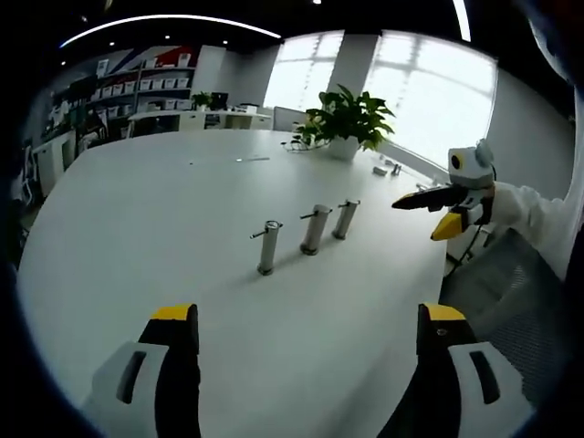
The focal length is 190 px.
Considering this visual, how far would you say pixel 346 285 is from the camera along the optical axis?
22.4 centimetres

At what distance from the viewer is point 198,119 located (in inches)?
88.51

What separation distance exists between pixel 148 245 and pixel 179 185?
6.98 inches

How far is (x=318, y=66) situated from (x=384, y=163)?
2.69 meters

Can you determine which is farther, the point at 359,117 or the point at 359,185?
the point at 359,117

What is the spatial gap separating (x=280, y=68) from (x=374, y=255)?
173.81 inches

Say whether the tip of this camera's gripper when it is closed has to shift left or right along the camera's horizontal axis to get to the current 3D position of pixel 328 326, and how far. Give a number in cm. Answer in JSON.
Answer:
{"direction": "right", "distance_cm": 2.1}

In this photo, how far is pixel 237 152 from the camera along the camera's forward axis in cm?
58.0

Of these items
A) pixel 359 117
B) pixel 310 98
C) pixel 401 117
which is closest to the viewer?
pixel 359 117

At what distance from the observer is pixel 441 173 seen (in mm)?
1796

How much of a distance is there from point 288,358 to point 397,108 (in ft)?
8.92

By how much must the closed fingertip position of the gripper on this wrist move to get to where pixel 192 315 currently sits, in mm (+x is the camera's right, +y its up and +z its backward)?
(-62, 10, 34)

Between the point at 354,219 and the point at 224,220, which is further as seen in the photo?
the point at 354,219

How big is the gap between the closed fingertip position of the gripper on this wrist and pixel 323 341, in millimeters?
67

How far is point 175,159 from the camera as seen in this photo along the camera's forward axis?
0.43m

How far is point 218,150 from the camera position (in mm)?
567

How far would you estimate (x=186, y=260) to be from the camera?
0.19 meters

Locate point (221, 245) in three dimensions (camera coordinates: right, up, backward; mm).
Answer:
(-104, -28, -226)

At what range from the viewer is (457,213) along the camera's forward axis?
7.30 inches

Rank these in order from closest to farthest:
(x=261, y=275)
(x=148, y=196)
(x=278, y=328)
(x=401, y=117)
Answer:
(x=278, y=328), (x=261, y=275), (x=148, y=196), (x=401, y=117)

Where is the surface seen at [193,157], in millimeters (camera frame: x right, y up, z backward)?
(-315, 190, -465)

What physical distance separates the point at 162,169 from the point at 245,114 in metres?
3.14

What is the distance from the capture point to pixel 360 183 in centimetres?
60.7

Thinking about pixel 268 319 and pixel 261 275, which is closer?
pixel 268 319

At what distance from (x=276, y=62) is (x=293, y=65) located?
2.023 feet

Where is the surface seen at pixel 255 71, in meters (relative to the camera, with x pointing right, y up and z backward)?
(-1.215, 3.760, -3.574)

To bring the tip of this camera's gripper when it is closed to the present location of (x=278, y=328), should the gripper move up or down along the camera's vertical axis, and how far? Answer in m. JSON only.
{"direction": "down", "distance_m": 0.037}
